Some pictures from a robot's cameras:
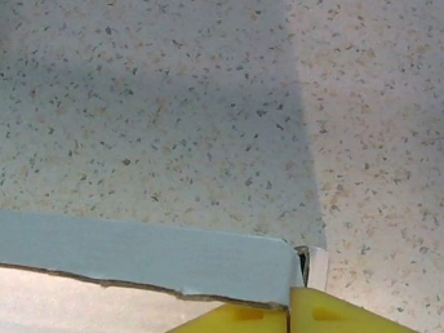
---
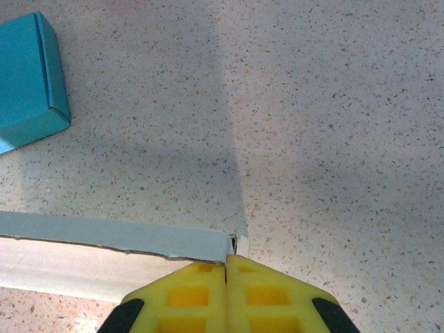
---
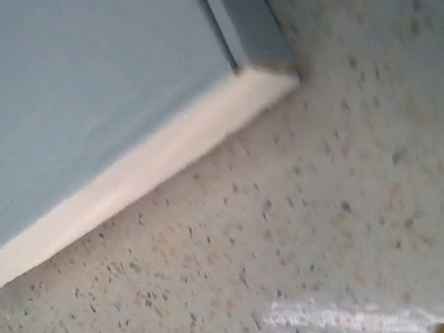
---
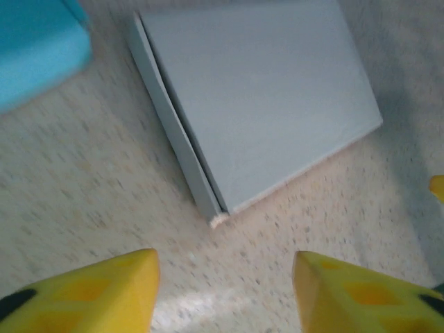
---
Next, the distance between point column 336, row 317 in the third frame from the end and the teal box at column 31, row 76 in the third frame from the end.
Roughly 0.325 m
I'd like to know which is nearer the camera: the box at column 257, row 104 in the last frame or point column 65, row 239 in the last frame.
Point column 65, row 239 in the last frame
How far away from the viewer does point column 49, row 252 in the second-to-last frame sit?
Roughly 0.224 m
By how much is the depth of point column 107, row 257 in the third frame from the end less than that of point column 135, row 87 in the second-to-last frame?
0.050 m
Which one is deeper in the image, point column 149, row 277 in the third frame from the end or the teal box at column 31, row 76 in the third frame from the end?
The teal box at column 31, row 76 in the third frame from the end
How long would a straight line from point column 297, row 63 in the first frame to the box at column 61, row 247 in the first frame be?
Roughly 0.179 m
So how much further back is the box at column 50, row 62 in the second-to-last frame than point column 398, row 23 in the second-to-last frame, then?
Roughly 0.033 m
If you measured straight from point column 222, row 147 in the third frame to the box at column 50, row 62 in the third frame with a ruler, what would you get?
Roughly 0.063 m
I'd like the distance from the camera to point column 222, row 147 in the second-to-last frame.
Roughly 0.171 m
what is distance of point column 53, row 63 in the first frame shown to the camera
Roughly 0.280 m
